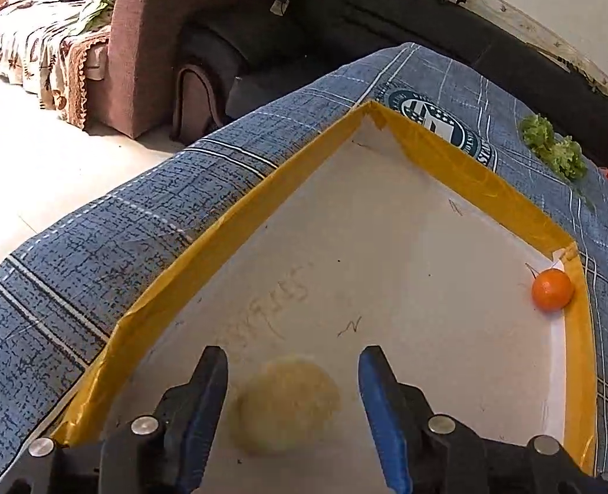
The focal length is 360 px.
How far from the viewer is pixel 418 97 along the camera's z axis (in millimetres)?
419

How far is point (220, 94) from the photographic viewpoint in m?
1.206

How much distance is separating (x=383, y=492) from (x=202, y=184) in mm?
195

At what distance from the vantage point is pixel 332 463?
137 millimetres

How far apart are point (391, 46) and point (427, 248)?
1381mm

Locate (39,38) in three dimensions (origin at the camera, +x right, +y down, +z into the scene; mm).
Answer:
(-1204, -982, 1128)

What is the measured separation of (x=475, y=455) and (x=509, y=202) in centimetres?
27.1

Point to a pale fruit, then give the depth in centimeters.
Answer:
(287, 404), 11.9 centimeters

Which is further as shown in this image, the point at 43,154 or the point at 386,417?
the point at 43,154

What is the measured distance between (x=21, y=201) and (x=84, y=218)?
1251mm

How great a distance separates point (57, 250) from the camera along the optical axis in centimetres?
15.2

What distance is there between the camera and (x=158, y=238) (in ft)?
0.577

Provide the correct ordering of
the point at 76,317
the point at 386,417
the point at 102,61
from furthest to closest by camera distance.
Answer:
the point at 102,61, the point at 76,317, the point at 386,417

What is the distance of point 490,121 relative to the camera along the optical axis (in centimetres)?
47.4

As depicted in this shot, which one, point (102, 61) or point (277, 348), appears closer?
point (277, 348)

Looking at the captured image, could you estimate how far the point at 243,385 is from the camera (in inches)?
5.82

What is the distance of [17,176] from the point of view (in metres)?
1.075

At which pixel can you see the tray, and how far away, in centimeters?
(582, 371), 17.6 centimeters

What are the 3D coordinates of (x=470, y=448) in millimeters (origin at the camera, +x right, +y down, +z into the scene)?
(40, 47, 69)
